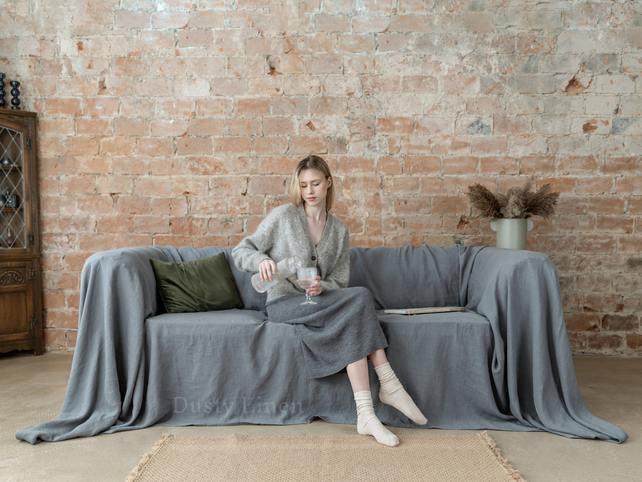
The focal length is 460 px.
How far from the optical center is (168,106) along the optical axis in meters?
3.40

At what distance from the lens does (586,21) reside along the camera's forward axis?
330 centimetres

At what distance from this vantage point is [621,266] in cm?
338

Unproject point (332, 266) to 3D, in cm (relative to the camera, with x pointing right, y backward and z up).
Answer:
(6, -246, -14)

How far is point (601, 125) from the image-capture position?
334 cm

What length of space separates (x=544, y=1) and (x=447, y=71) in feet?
2.75

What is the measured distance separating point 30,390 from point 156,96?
2.11 metres

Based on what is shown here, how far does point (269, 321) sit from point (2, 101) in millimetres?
2723

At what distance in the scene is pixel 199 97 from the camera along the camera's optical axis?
3.39 metres

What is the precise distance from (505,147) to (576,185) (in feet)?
1.94

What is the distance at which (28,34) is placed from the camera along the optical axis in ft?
11.3

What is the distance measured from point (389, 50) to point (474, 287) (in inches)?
72.5

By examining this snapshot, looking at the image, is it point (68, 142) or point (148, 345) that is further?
point (68, 142)

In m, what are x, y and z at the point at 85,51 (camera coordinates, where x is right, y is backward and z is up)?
(-1.75, -3.42, 1.40)

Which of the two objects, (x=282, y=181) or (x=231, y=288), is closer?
(x=231, y=288)

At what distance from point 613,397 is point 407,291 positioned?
4.04 ft

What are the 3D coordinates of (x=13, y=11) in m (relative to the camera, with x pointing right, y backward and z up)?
(-2.29, -3.43, 1.71)

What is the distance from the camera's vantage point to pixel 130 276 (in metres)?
2.17

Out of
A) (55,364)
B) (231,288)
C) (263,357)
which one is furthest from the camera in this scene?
(55,364)

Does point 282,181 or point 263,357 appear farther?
point 282,181

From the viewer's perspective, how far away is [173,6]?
132 inches

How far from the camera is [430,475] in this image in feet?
5.34

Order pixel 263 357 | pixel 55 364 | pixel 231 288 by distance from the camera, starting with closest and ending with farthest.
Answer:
1. pixel 263 357
2. pixel 231 288
3. pixel 55 364
